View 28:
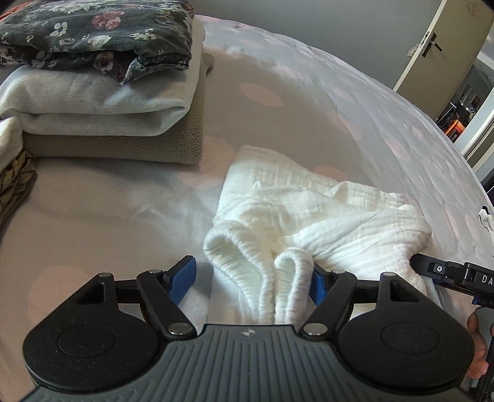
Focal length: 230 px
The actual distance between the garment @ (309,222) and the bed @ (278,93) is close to 10.6 in.
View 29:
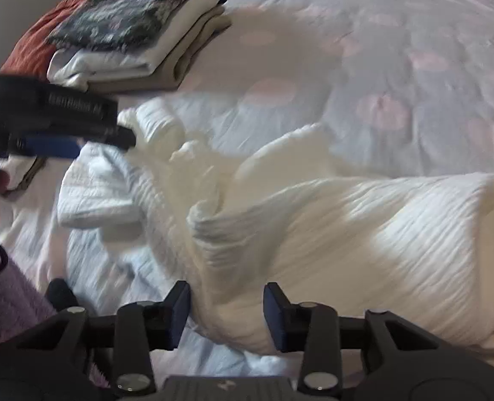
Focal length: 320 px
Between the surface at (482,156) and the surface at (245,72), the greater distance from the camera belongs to the surface at (245,72).
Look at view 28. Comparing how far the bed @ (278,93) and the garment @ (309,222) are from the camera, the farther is the bed.
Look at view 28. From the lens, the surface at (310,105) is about 13.9 in away.
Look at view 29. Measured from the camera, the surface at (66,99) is 5.3 in away.
